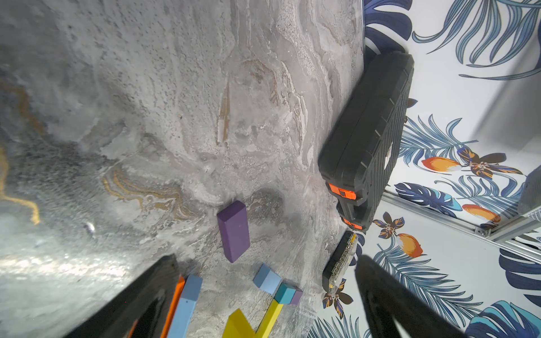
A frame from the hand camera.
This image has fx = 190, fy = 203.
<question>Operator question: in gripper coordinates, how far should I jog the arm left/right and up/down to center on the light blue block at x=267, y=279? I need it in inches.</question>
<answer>The gripper should go 0.1 in right and 7.9 in down.</answer>
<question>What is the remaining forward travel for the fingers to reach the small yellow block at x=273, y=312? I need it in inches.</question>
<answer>I'd say 5.2 in.</answer>
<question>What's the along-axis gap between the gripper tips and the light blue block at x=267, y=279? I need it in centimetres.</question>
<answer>Estimated 12.2 cm.</answer>
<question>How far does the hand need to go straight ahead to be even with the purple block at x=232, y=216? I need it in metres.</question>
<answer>Something like 0.083 m.</answer>
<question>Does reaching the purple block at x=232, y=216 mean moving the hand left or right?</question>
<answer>Easy: left.</answer>
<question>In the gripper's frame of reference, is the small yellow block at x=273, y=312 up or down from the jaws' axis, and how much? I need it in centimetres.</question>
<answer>The gripper should go 30.7 cm down.</answer>
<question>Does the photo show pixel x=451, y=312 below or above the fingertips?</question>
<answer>In the photo, pixel x=451, y=312 is below the fingertips.</answer>
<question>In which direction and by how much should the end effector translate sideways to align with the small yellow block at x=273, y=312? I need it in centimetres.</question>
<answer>It comes to 1.3 cm right.</answer>
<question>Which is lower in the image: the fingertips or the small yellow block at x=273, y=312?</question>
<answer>The small yellow block at x=273, y=312 is lower in the image.</answer>
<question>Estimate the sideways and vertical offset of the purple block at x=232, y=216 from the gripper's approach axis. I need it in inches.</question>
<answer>Aligning the claw with the purple block at x=232, y=216 in the gripper's frame takes 1.4 in left and 1.7 in down.</answer>
